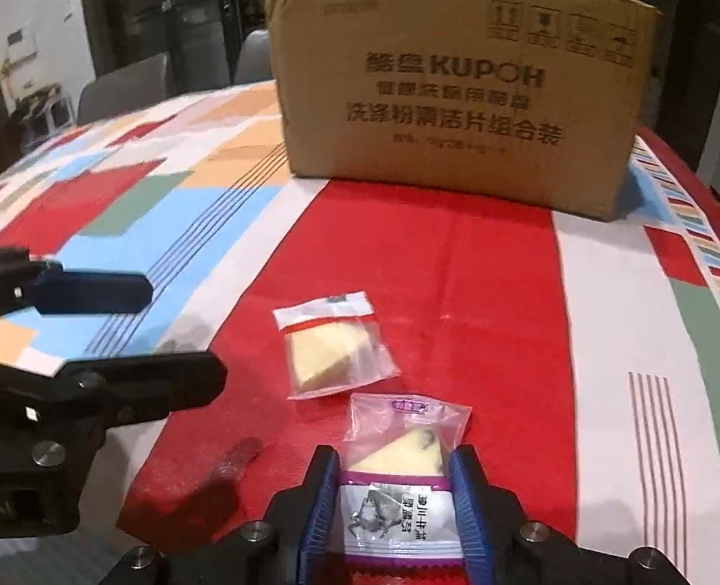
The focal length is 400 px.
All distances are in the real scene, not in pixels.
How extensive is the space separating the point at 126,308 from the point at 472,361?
148 mm

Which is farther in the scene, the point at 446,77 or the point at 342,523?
the point at 446,77

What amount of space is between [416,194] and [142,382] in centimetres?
21.1

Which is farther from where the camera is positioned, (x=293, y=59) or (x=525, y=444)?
(x=293, y=59)

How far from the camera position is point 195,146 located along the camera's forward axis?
0.403 meters

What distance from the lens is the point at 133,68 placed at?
75.7 centimetres

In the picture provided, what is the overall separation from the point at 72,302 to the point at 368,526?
0.138 m

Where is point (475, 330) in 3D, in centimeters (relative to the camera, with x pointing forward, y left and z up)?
(16.6, -4.9, -1.6)

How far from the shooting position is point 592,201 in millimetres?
223

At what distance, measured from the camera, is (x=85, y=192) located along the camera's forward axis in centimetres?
36.8

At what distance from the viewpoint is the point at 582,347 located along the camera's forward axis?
153 mm

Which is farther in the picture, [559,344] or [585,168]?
[585,168]

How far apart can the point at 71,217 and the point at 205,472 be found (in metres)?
0.340

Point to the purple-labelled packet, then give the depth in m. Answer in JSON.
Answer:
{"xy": [397, 501], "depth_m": 0.103}

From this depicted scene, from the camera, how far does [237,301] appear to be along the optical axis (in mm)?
194

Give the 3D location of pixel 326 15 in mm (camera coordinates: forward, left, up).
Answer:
(199, 24, 168)

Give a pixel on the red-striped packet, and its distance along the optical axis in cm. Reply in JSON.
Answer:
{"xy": [333, 342], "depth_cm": 15.5}

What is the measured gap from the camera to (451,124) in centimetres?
22.5

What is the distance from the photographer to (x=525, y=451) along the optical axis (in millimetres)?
121
